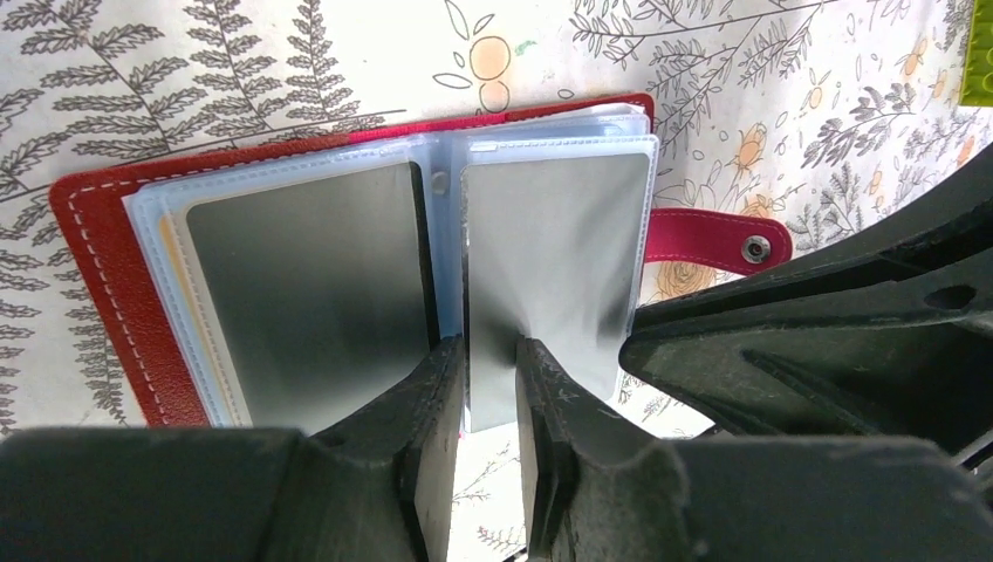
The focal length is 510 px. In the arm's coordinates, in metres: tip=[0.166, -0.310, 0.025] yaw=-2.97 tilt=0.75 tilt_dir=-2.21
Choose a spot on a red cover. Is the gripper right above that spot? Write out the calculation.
Red cover: at (698, 237)
Going straight down, the gripper lands at: (491, 349)
Offset right in the image ≈ 0.082 m
Offset up in the image ≈ 0.022 m
Image right, in the arm's axes = (cos(yaw), sin(yaw)) = (cos(-2.97), sin(-2.97)) = (-0.985, -0.171)
Image up, in the arm's axes = (-sin(yaw), cos(yaw)) = (0.171, -0.985)
Move = offset right × image right + offset up × image up = 0.082 × (-0.985, -0.171) + 0.022 × (0.171, -0.985) = (-0.077, -0.036) m
Target = tip + move = (0.166, -0.310) + (-0.077, -0.036) = (0.089, -0.346) m
Distance to move = √((-0.077)² + (-0.036)²) = 0.085 m
Lined up (within 0.02 m)? 0.085 ≥ 0.02, so no
